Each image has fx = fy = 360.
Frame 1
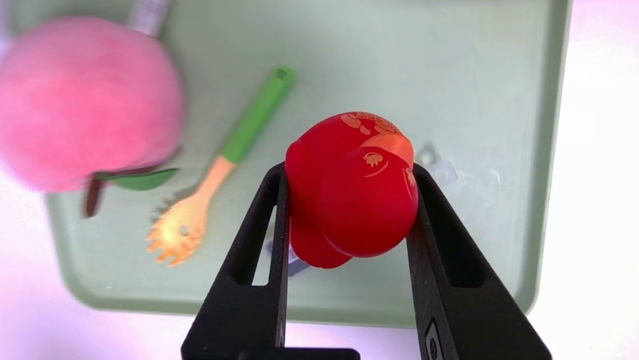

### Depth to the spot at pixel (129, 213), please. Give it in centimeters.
approx. 29.3 cm

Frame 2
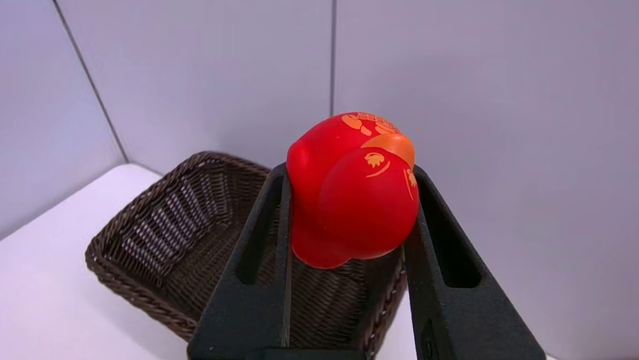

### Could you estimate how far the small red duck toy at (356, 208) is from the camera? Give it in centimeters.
approx. 9.2 cm

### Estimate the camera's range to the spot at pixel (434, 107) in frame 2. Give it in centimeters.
approx. 28.4 cm

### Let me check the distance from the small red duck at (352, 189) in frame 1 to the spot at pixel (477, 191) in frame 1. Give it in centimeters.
approx. 19.2 cm

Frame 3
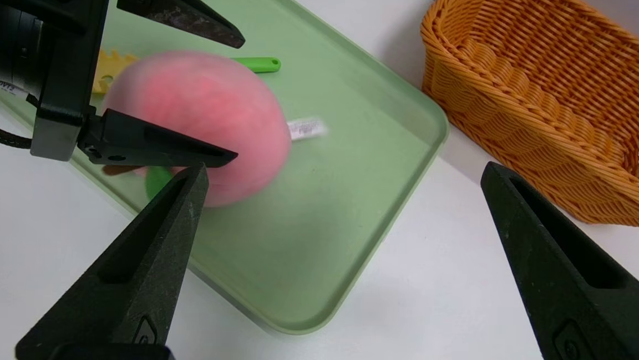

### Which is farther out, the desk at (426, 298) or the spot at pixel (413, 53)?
the spot at pixel (413, 53)

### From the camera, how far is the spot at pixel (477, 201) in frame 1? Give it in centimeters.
approx. 25.3 cm

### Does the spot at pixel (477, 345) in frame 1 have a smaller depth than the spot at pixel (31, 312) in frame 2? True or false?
true

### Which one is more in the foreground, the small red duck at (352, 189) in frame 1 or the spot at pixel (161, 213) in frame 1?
the small red duck at (352, 189) in frame 1

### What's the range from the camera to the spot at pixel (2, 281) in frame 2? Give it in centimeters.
approx. 43.4 cm

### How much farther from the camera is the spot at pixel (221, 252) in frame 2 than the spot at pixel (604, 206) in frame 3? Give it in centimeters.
14.0 cm

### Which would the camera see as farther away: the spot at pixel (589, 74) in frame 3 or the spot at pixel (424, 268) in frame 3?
the spot at pixel (589, 74) in frame 3

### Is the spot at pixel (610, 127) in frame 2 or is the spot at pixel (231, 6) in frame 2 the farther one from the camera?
the spot at pixel (231, 6) in frame 2

